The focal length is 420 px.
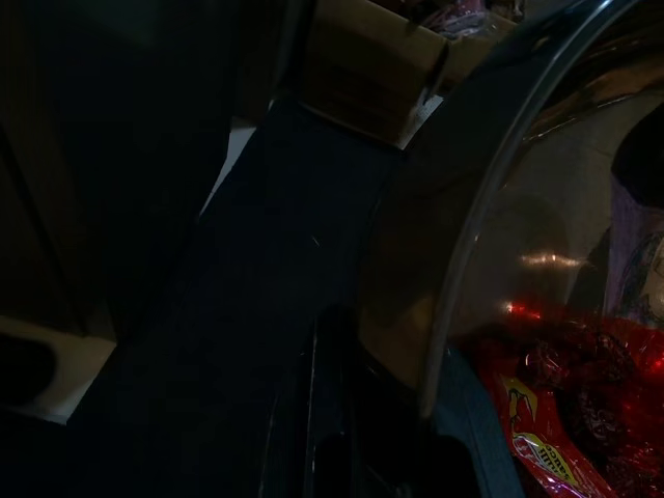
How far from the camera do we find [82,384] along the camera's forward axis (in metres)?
0.683

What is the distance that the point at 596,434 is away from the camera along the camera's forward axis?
0.456 ft

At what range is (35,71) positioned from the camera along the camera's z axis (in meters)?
0.317

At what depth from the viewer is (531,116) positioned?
63mm

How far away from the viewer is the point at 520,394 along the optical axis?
139 millimetres

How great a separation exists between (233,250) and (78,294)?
0.345 meters

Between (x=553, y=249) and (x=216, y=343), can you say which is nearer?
(x=553, y=249)

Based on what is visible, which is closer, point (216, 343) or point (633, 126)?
point (633, 126)

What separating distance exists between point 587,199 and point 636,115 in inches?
1.27

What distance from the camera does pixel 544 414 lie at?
13.7cm

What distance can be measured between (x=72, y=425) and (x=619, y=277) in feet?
2.453

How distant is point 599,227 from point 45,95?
39.3cm

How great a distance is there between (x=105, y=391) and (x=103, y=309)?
0.155 m

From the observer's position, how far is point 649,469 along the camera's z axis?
0.132 meters

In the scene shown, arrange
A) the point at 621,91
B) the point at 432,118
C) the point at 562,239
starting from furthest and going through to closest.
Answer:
the point at 562,239
the point at 621,91
the point at 432,118

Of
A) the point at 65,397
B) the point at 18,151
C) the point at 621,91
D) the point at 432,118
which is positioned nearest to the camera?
the point at 432,118

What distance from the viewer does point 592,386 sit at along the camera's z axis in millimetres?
148

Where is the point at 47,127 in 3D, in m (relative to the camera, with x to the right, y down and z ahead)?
(-0.244, -0.103, 0.359)

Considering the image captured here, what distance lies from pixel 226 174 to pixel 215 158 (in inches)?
4.53

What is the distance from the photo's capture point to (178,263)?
2.809 feet

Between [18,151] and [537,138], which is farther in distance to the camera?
[18,151]

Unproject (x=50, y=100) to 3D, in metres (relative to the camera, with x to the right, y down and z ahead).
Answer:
(-0.229, -0.121, 0.342)

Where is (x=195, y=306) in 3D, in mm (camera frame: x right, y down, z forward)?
(-262, 117, 818)
